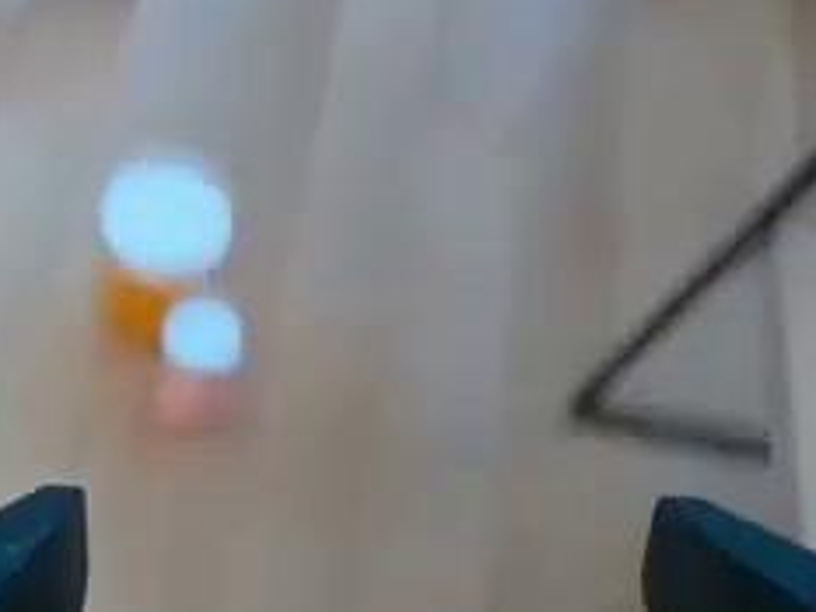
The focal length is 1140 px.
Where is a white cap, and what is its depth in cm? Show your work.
Pixel: (169, 215)
Edge pixels: (103, 218), (232, 218)
Apparent size = 232 - 103 = 129 px
True size ≈ 4.6 cm
Depth = focal length · true size / apparent size = 1140 · 4.6 / 129 = 40.7 cm
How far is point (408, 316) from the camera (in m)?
0.480
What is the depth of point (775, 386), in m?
0.321
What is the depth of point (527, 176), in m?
0.527
